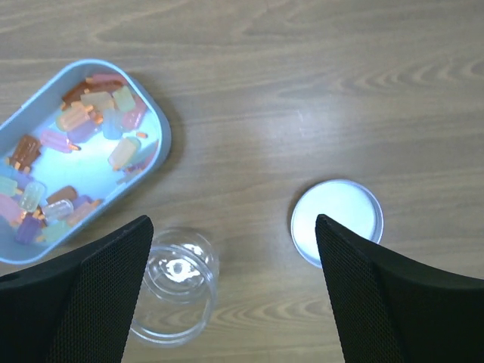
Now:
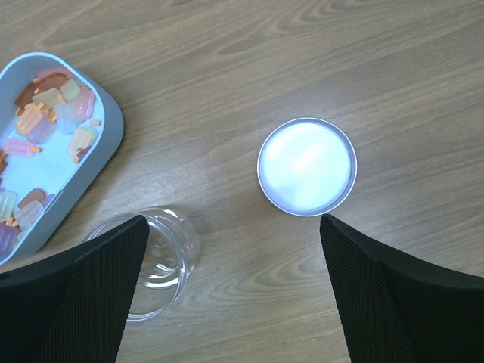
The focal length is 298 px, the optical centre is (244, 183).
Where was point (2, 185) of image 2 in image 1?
[32, 174]
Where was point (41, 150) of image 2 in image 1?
[79, 148]
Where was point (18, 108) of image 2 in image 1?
[64, 103]
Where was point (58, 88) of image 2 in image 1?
[110, 93]
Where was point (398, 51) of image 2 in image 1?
[444, 136]
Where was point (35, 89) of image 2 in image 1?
[85, 88]
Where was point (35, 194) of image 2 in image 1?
[66, 192]
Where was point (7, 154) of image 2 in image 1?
[42, 145]
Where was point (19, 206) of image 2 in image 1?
[48, 200]
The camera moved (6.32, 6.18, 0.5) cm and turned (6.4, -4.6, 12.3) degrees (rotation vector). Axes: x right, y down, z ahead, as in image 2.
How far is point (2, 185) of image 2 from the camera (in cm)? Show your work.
Match in image 1: (32, 174)
Lens distortion: small
Without the rotation = (32, 174) rotated by (-6.4, 4.6, -12.3) degrees = (70, 248)
Disparity in x = 70 - 2 = 68 px
Pixels from centre = 70 - 244 = -174 px
Depth = (focal length * move right - pixels from centre * move ahead) / disparity = (298 * 6.32 - (-174) * 0.5) / 68 = (1883.36 - (-87)) / 68 = 1970.36 / 68 = 29.0 cm
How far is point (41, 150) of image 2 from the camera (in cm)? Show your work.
Match in image 1: (79, 148)
Lens distortion: small
Without the rotation = (79, 148) rotated by (-6.4, 4.6, -12.3) degrees = (109, 214)
Disparity in x = 109 - 41 = 68 px
Pixels from centre = 109 - 244 = -135 px
Depth = (focal length * move right - pixels from centre * move ahead) / disparity = (298 * 6.32 - (-135) * 0.5) / 68 = (1883.36 - (-67.5)) / 68 = 1950.86 / 68 = 28.7 cm
